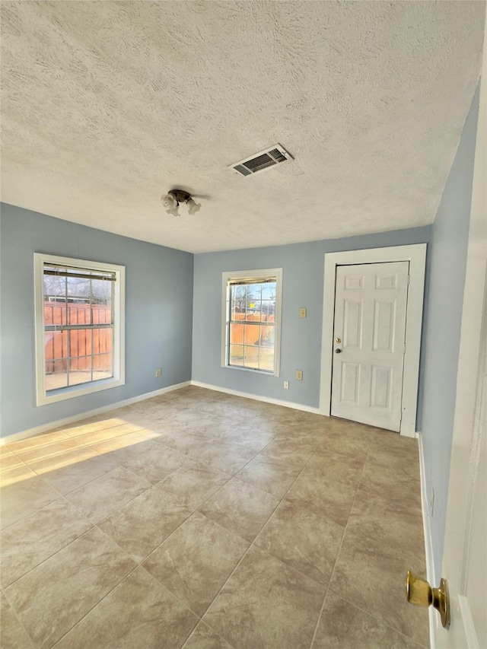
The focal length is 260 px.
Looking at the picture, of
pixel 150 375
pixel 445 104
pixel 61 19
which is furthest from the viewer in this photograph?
pixel 150 375

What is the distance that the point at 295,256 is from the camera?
3631mm

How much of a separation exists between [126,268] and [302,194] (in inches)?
100

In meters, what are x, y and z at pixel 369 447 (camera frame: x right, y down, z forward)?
(1.28, 1.26, 2.66)

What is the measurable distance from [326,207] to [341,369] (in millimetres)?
1937

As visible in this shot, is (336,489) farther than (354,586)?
Yes

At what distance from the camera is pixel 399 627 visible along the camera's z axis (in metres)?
1.16

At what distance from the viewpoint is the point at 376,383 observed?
10.1 feet

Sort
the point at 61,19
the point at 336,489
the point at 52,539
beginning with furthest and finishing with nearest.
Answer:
the point at 336,489
the point at 52,539
the point at 61,19

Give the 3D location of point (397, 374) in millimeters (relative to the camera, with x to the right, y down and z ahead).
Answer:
(1745, 569, 2951)

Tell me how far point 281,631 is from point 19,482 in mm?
2109

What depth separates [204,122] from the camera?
1331mm

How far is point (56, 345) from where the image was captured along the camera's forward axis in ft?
9.95

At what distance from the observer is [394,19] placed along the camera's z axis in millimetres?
837

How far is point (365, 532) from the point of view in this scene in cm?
164

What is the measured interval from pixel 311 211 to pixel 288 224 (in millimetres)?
430

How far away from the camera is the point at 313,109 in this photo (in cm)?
122

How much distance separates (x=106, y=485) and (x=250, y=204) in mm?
2605

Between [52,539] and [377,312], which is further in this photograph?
[377,312]

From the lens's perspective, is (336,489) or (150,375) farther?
(150,375)

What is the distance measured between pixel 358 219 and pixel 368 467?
237cm

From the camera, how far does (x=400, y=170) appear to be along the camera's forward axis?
1.72m

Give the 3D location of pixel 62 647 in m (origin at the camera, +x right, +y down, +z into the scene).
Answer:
(-0.73, 1.30, 1.05)
